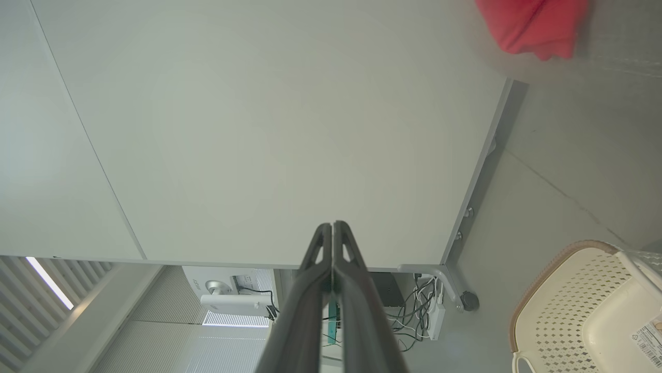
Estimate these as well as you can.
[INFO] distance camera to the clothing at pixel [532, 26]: 18.8cm
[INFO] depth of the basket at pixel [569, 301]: 45.6cm
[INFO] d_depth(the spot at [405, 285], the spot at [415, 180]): 92.2cm
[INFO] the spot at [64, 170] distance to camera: 74.9cm
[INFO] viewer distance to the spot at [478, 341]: 86.6cm
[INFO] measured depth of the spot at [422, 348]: 135.5cm
